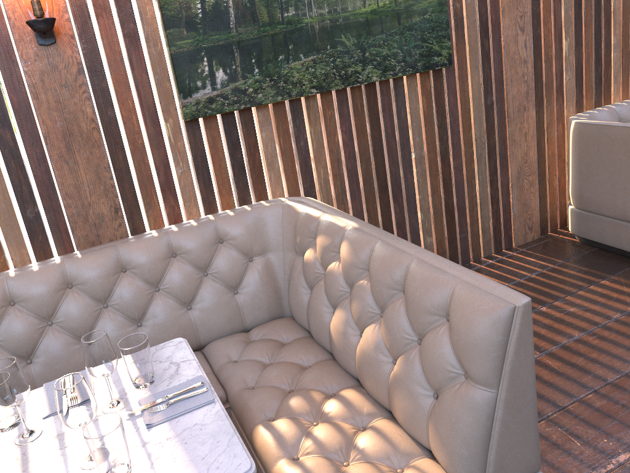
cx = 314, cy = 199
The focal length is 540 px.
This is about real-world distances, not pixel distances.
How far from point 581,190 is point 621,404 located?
5.71ft

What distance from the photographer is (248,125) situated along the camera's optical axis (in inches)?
114

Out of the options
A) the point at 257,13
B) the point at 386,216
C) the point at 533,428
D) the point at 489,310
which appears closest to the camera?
the point at 489,310

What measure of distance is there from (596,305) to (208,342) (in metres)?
2.11

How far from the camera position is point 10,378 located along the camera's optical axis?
149cm

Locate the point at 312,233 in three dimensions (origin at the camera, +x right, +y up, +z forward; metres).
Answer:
(-0.01, -0.16, 2.58)

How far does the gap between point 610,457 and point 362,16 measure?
2.33 meters

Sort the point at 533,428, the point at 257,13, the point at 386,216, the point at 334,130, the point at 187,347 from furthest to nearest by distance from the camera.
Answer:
1. the point at 386,216
2. the point at 334,130
3. the point at 257,13
4. the point at 187,347
5. the point at 533,428

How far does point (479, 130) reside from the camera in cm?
356

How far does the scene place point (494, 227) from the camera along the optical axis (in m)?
3.78

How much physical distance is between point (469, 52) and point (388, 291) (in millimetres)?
2028

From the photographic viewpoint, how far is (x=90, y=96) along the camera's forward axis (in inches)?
99.6

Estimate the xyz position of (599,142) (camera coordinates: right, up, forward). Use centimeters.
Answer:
(179, 36, 343)

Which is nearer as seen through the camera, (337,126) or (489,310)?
(489,310)

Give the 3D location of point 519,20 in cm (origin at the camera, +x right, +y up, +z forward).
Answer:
(132, 116, 351)

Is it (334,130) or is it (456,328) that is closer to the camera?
(456,328)

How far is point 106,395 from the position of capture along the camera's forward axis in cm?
172

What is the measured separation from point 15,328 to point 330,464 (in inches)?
58.6

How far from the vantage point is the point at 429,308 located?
175 centimetres

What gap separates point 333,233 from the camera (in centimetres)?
238

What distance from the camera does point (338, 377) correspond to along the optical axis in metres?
2.24

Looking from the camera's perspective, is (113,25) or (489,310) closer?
(489,310)

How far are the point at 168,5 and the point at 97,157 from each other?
0.79 m
